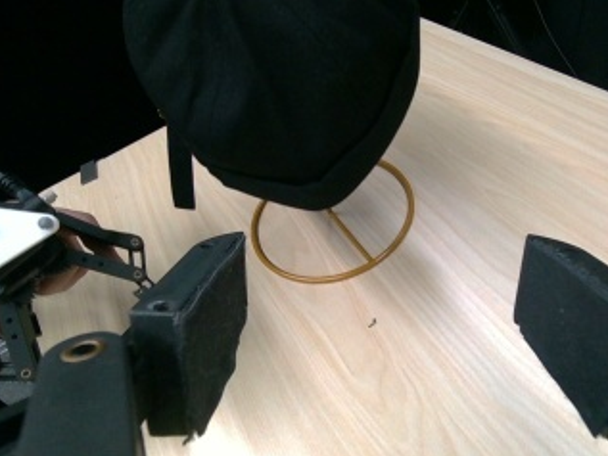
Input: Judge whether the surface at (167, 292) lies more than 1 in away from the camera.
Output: yes
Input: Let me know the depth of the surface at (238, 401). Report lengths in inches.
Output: About 12.3 in.
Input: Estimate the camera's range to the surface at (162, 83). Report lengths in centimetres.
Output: The depth is 23.5 cm.
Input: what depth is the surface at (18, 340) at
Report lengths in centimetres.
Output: I'd say 26.7 cm.
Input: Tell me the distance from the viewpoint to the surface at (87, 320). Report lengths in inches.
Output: I'd say 16.2 in.
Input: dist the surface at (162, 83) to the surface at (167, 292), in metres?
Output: Just about 0.194 m.
